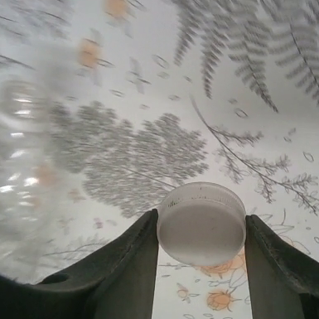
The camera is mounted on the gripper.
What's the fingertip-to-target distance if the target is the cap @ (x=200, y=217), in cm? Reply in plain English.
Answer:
The gap between the jaw tips and the cap @ (x=200, y=217) is about 1.4 cm.
